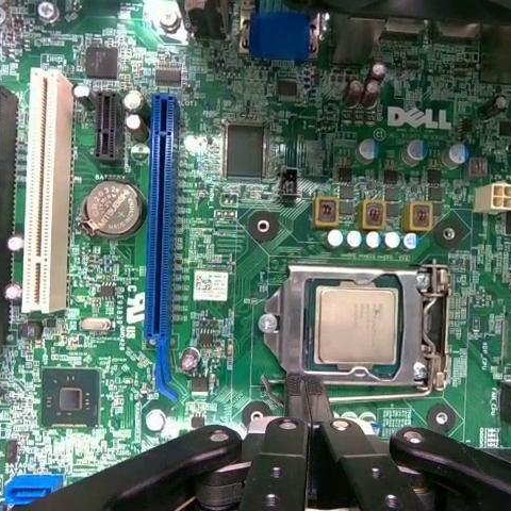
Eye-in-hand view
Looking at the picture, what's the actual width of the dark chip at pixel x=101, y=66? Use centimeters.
1.2 centimetres or so.

